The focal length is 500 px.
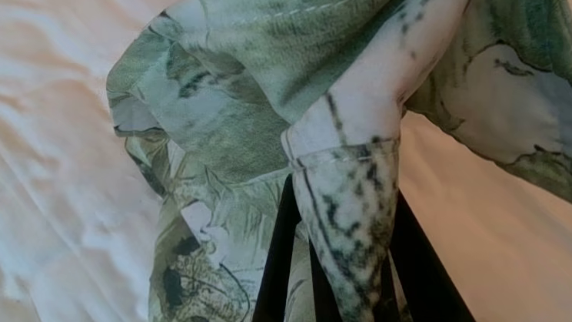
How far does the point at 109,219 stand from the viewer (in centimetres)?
36.6

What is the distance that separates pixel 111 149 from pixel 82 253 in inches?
3.22

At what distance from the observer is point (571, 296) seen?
0.41 meters

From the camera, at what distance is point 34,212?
36.1 cm

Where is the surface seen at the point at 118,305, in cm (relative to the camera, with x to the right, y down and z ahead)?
(-11.7, 10.1, 34.2)

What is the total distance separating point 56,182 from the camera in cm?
36.8

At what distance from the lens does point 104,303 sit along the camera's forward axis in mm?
342

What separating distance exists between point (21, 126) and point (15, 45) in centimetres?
7.0

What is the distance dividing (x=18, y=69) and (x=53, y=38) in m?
0.04

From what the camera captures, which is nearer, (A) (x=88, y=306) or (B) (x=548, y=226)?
(A) (x=88, y=306)

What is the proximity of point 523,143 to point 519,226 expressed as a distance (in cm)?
34.3

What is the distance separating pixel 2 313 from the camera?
1.137ft

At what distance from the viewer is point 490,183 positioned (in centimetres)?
41.8

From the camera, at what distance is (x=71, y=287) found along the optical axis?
344 mm

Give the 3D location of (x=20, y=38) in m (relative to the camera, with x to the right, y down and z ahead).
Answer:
(-0.209, -0.096, 0.403)

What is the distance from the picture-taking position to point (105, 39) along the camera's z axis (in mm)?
414

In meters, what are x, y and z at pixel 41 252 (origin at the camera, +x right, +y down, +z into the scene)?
(-0.173, 0.065, 0.352)

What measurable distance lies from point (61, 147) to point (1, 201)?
57mm

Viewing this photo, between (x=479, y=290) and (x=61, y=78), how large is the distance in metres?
0.37
